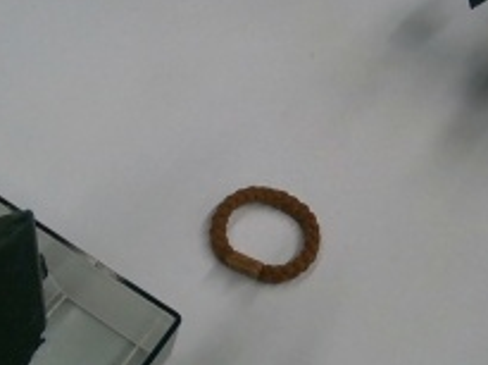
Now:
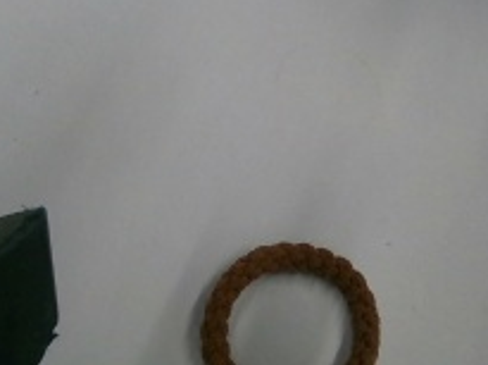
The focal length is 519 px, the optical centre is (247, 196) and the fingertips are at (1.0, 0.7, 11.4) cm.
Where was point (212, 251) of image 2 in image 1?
[225, 189]
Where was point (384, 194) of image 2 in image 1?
[337, 180]
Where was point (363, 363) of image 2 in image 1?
[304, 257]
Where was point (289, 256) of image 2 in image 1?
[269, 193]
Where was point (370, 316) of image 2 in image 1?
[314, 234]
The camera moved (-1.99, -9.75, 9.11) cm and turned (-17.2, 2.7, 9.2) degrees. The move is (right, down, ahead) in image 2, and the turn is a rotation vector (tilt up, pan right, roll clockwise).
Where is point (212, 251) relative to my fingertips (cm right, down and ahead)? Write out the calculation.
Match in image 1: (225, 189)
Lens distortion: small
Without the rotation = (225, 189) rotated by (17.2, -2.7, -9.2) degrees = (185, 34)
Shift in y = 34 - 251 = -217 px
Pixels from centre = 34 - 196 = -162 px
Depth = (focal length * move down - pixels from centre * move ahead) / shift = (519 * (-9.75) - (-162) * 9.11) / (-217) = (-5060.25 - (-1475.82)) / (-217) = -3584.43 / (-217) = 16.5 cm
Right of the camera = (x - centre x) * depth / focal length = (212 - 247) * 16.5 / 519 = -1.1 cm
Down from the camera = (y - centre y) * depth / focal length = (251 - 196) * 16.5 / 519 = 1.7 cm
From the fingertips = (right, down, depth) - fingertips = (-1.1, 1.7, 16.5) - (1.0, 0.7, 11.4) = (-2.1, 1.0, 5.1) cm
Is that point where the fingertips would close? no
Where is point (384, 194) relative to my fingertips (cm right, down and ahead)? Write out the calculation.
Match in image 1: (337, 180)
Lens distortion: small
Without the rotation = (337, 180) rotated by (17.2, -2.7, -9.2) degrees = (300, 6)
Shift in y = 6 - 194 = -188 px
Pixels from centre = 6 - 196 = -190 px
Depth = (focal length * move down - pixels from centre * move ahead) / shift = (519 * (-9.75) - (-190) * 9.11) / (-188) = (-5060.25 - (-1730.9)) / (-188) = -3329.35 / (-188) = 17.7 cm
Right of the camera = (x - centre x) * depth / focal length = (384 - 247) * 17.7 / 519 = 4.7 cm
Down from the camera = (y - centre y) * depth / focal length = (194 - 196) * 17.7 / 519 = -0.1 cm
From the fingertips = (right, down, depth) - fingertips = (4.7, -0.1, 17.7) - (1.0, 0.7, 11.4) = (3.7, -0.8, 6.3) cm
Is that point where the fingertips would close? no
